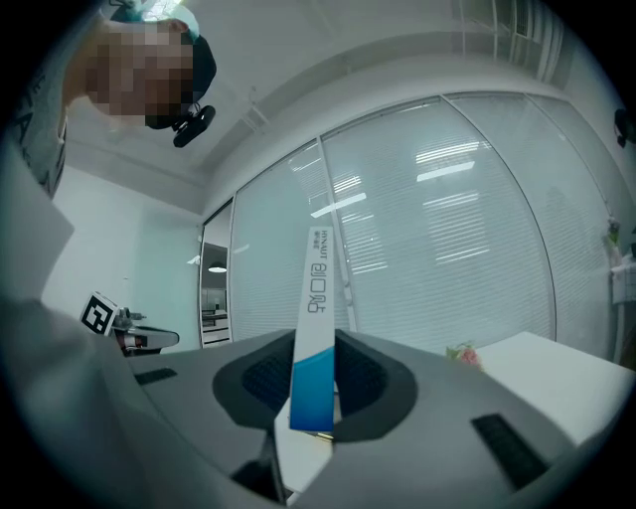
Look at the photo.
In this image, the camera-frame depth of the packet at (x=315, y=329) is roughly 9.6 centimetres.
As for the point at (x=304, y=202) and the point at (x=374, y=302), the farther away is the point at (x=304, y=202).
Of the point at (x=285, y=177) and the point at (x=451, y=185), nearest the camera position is the point at (x=451, y=185).
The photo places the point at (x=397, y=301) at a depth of 63.3 centimetres.
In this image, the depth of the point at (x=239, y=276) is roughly 118.2 centimetres.
